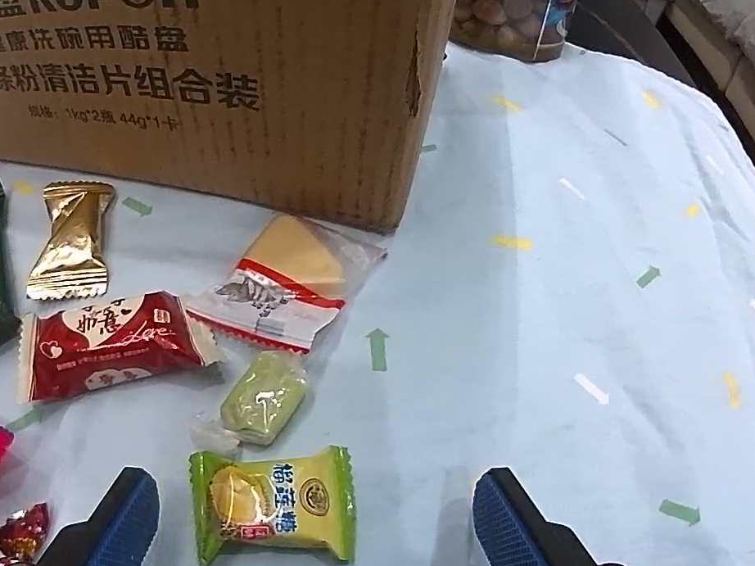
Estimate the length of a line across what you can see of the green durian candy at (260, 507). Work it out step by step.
Physical size ≈ 4.2 cm
Edge pixels: (193, 511), (355, 503)
Size in pixels = √((355 - 193)² + (511 - 503)²) = 162 px
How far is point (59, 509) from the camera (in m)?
0.127
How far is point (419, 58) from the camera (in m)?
0.113
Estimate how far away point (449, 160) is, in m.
0.201
